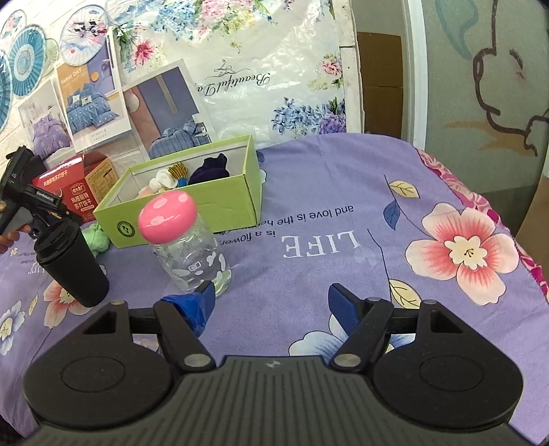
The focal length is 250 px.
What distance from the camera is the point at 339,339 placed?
0.225 meters

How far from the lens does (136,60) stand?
1.394 ft

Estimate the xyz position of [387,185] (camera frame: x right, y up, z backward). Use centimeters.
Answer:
(18.6, 6.2, -38.6)

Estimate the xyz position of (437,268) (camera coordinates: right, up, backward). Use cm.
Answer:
(20.1, -5.5, -26.5)

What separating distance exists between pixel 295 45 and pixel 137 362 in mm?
559

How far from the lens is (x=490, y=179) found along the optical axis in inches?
24.53

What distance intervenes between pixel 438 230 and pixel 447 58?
47.8cm

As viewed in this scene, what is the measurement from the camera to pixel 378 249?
12.30 inches

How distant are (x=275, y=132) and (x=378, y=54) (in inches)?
45.02

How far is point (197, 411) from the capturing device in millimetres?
39

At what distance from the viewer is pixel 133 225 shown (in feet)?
1.261

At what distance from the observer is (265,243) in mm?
349

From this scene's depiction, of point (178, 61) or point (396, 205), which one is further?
point (178, 61)

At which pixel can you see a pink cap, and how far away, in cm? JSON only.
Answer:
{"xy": [168, 217], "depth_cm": 23.0}

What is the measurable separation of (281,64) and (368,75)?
3.446 feet

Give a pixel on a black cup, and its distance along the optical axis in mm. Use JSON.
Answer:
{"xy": [72, 264], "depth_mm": 264}

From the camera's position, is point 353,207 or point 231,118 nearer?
point 353,207

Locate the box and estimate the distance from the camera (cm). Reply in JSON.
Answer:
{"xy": [231, 200], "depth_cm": 35.6}

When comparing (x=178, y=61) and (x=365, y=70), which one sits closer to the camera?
(x=178, y=61)

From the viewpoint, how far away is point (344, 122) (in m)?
0.534

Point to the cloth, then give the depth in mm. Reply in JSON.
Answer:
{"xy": [97, 237], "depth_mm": 380}
